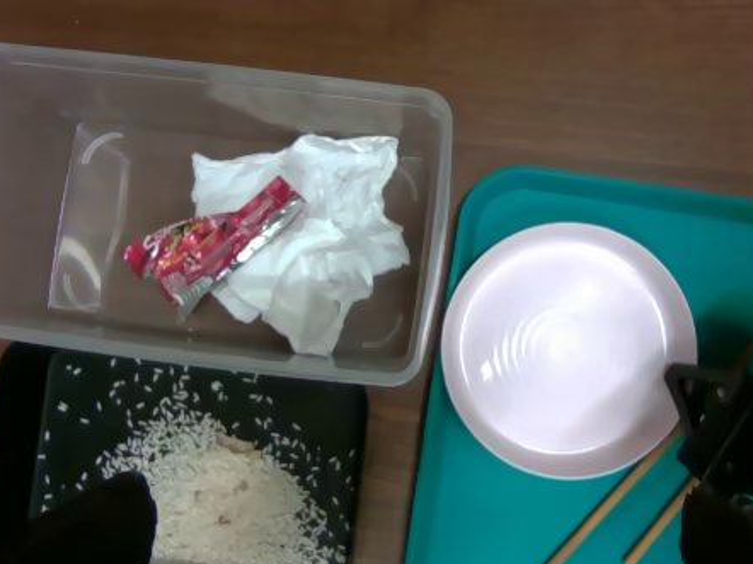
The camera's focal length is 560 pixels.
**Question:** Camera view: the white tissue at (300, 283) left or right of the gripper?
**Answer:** Going by the photo, left.

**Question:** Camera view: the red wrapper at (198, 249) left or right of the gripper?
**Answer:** Going by the photo, left.

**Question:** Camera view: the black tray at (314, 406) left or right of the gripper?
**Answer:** Going by the photo, left.

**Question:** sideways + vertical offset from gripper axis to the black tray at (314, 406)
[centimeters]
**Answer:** Aligning the claw with the black tray at (314, 406) in the gripper's own frame takes 8.2 cm left and 18.2 cm down.

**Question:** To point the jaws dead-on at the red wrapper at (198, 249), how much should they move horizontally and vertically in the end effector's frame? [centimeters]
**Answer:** The in-plane displacement from the gripper axis to the red wrapper at (198, 249) amounts to 16.3 cm left and 6.7 cm down.

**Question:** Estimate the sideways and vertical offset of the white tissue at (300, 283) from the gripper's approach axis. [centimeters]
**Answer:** Move the gripper 9.0 cm left and 9.3 cm down.

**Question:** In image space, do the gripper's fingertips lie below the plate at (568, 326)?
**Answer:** Yes.

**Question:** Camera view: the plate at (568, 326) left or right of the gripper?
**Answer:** Going by the photo, right.

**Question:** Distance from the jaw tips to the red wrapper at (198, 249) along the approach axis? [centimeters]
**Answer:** 31.1 cm more.

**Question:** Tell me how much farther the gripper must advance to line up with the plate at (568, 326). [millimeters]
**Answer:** About 304 mm, forward only.

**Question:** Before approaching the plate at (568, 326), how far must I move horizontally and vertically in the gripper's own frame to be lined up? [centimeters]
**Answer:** In the end effector's frame, pointing the fingers straight at the plate at (568, 326) calls for a shift of 11.2 cm right and 12.6 cm down.

